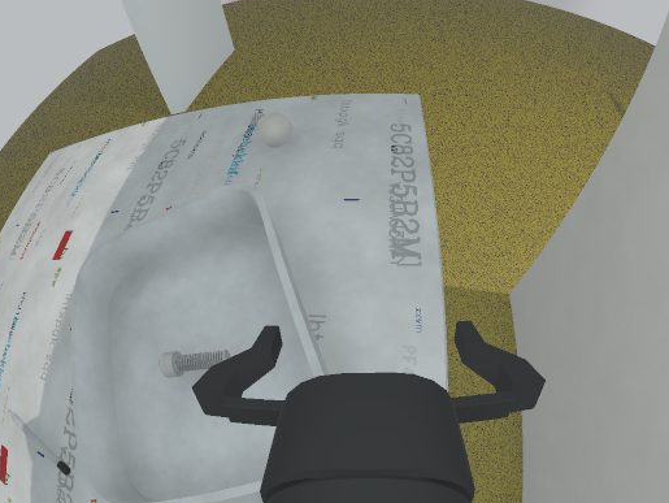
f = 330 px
Query: Which of these is closer to the viewer: the pen at (40,445) or the spot at (159,167)?
Result: The pen at (40,445).
Query: Give an estimate of the distance between the spot at (530,356) and the spot at (240,229).
Result: 72.2 centimeters.
Query: Which sits further from the lens, the spot at (205,302) or the spot at (33,206)?
Result: The spot at (33,206).
Query: Please tell me the depth of the tray at (187,307) as seen from the camera.
Result: 24.3 centimeters.
